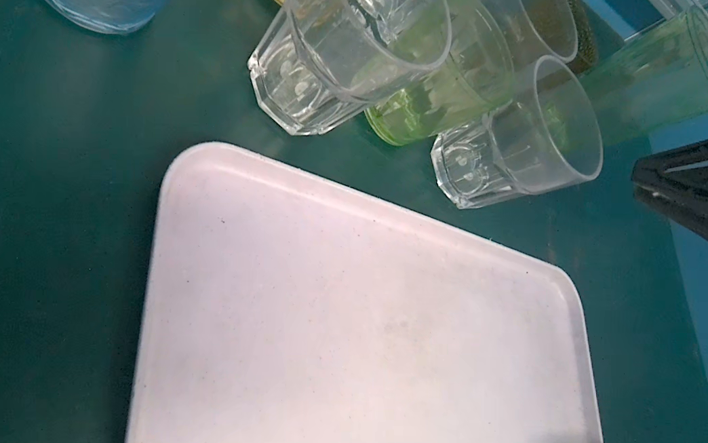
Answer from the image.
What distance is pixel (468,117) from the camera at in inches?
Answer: 11.7 in
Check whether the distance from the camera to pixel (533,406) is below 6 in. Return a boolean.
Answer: false
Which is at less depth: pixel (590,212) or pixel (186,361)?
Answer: pixel (186,361)
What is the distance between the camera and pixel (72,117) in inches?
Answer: 7.5 in
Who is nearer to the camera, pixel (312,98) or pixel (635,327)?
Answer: pixel (312,98)
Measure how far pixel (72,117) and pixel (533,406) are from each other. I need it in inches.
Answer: 14.0 in
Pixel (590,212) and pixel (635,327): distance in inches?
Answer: 4.8 in
